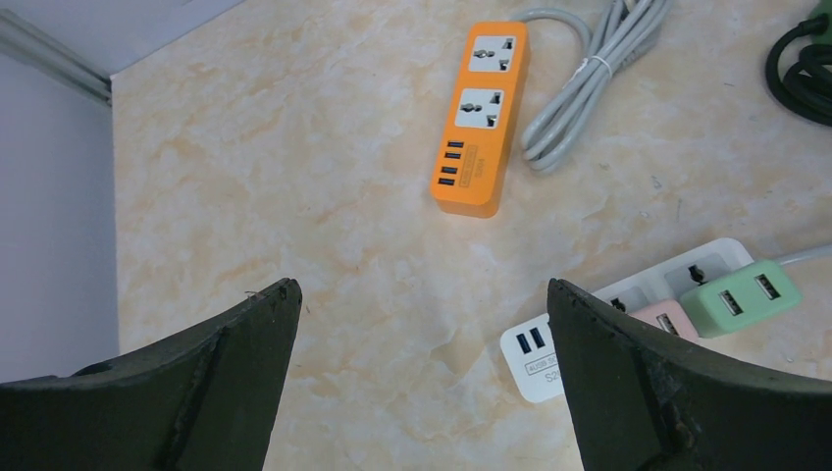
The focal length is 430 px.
end effector tip to the green power strip @ column 747, row 296 distance (cm) = 16.6
L/R of the pink plug w.r.t. gripper = right
